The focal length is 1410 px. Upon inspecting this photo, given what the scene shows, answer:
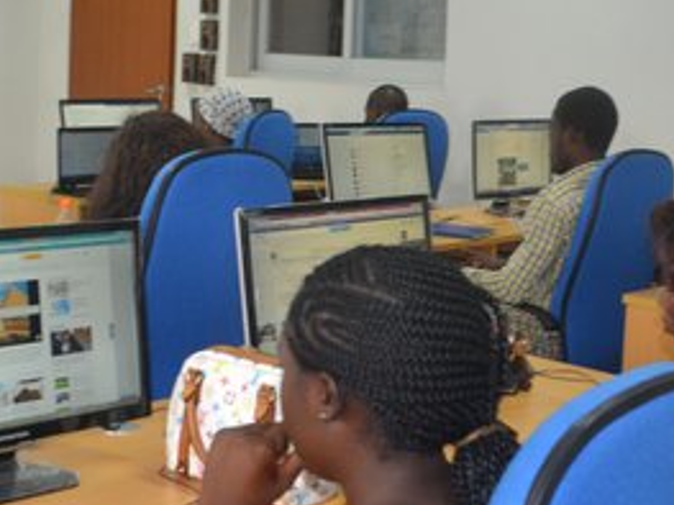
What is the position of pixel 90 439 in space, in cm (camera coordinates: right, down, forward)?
(-41, 32, 242)

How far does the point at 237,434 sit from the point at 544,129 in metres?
5.14

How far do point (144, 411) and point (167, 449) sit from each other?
4.3 inches

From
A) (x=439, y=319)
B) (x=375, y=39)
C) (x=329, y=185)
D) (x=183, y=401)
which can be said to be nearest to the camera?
(x=439, y=319)

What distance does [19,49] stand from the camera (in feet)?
32.3

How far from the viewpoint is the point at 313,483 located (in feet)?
6.80

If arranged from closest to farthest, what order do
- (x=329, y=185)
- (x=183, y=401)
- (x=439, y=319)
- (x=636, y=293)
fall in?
(x=439, y=319), (x=183, y=401), (x=636, y=293), (x=329, y=185)

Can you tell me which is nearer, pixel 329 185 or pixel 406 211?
pixel 406 211

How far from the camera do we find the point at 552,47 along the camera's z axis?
23.0 feet

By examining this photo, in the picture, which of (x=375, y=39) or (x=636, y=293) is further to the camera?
(x=375, y=39)

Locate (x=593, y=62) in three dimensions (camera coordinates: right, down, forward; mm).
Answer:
(1238, -917, 6804)

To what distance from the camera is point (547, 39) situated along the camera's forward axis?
7.02 meters

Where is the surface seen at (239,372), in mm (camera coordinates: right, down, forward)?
(-143, 178, 2097)

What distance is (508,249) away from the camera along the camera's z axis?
5866mm

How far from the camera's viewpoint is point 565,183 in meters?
4.31

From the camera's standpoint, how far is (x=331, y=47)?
28.6 ft

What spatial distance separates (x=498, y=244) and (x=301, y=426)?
4.28m

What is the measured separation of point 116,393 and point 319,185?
15.6ft

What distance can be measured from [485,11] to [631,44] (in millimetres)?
987

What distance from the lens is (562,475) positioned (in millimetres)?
1052

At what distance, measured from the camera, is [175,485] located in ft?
7.10

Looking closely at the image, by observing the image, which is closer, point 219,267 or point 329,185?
point 219,267

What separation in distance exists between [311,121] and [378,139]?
265cm
